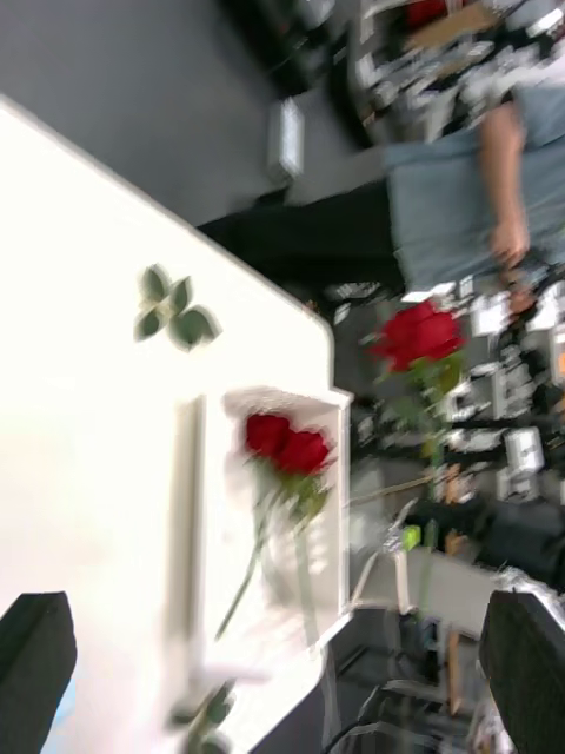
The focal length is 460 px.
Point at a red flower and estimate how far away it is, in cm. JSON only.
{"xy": [265, 436], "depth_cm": 66.7}
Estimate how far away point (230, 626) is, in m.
0.635
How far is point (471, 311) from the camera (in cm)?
269.9
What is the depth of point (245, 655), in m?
0.566
